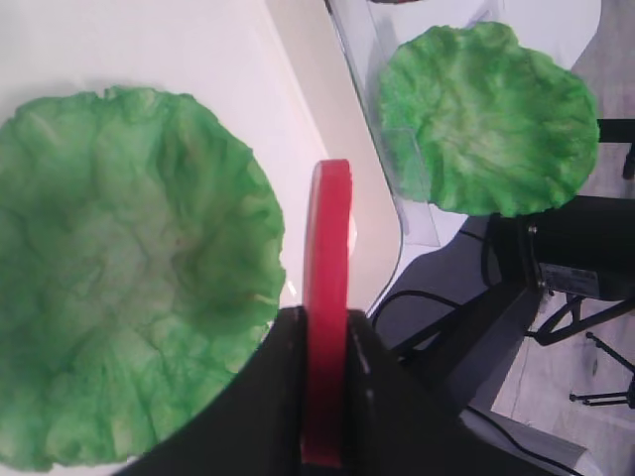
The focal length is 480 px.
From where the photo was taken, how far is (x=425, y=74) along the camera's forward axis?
26.2 centimetres

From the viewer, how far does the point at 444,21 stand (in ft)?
1.061

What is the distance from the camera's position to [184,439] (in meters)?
0.066

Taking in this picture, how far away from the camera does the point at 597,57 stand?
119.05 inches

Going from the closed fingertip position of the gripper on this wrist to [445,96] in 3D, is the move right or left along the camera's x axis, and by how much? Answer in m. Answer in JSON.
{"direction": "right", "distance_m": 0.068}

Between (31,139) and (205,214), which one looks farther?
(205,214)

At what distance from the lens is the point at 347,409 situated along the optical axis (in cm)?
9.4

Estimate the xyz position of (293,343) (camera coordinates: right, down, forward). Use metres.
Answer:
(-0.005, 0.025, 0.096)

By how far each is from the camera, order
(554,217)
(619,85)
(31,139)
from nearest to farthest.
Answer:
(31,139) < (554,217) < (619,85)

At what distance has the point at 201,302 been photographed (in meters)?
0.176

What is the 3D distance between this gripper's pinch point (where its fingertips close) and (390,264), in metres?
0.153

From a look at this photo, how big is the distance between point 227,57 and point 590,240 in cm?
37.8

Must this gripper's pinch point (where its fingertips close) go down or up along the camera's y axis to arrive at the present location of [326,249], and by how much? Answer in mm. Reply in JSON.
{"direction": "up", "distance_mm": 21}

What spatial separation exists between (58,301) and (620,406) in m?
5.734

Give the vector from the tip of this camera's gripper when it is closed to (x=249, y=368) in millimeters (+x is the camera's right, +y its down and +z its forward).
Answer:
(-13, 0, -33)

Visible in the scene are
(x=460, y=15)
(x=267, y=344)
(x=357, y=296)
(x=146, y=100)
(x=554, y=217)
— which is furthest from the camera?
(x=554, y=217)

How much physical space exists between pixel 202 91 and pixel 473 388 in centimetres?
42.1

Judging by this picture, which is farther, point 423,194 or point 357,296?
point 423,194

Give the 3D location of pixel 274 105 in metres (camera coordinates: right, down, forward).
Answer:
(-0.020, -0.050, 0.222)

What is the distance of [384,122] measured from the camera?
0.877ft

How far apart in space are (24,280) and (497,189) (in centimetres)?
24.3

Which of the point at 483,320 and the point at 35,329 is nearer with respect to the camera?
the point at 35,329

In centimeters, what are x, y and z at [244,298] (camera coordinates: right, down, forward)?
(-2.9, 3.2, 18.9)

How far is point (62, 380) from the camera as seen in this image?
0.470ft

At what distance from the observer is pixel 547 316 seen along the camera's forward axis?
527 millimetres

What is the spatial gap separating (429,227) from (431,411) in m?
0.240

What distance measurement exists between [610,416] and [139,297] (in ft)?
18.528
